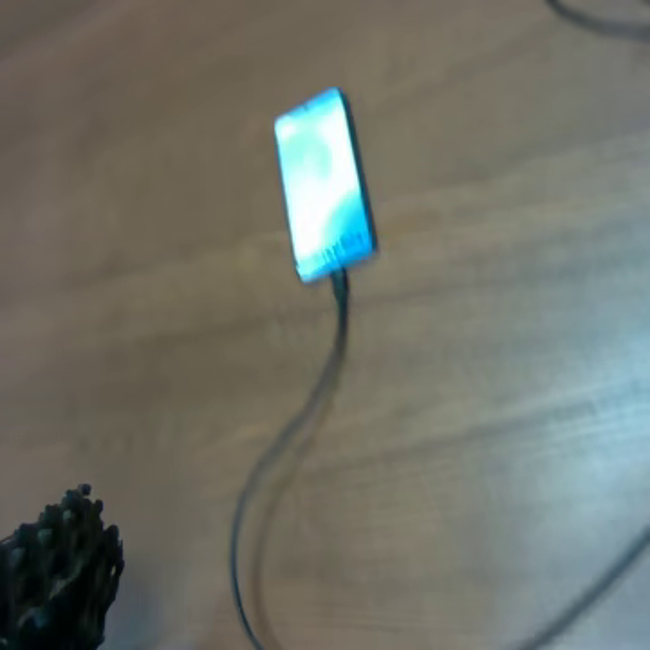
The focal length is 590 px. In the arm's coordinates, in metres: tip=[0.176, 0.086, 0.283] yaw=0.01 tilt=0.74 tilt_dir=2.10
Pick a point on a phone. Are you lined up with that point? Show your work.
Phone: at (324, 188)
Where the gripper would land if it went straight down: (615, 468)
Offset right in the picture ≈ -0.218 m
Offset up in the picture ≈ 0.221 m
Picture right, in the arm's axes = (cos(yaw), sin(yaw)) = (cos(0.01), sin(0.01)) = (1.000, 0.010)
Picture up, in the arm's axes = (-sin(yaw), cos(yaw)) = (-0.010, 1.000)
Move = offset right · picture right + offset up · picture up = -0.218 · (1.000, 0.010) + 0.221 · (-0.010, 1.000) = (-0.220, 0.219) m
Goal = tip + move = (0.176, 0.086) + (-0.220, 0.219) = (-0.044, 0.305) m
Distance to move = √((-0.220)² + 0.219²) = 0.310 m
Lined up (within 0.02 m)? 0.310 ≥ 0.02, so no
